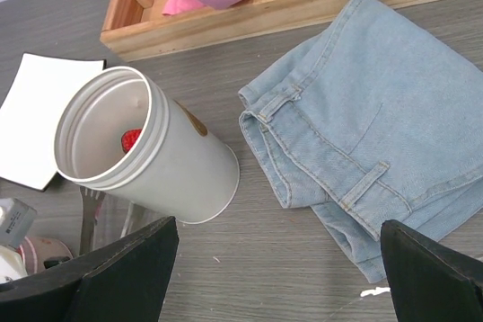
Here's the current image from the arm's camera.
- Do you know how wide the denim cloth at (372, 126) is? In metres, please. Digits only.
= 0.218
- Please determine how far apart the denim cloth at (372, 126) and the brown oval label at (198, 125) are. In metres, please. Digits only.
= 0.170
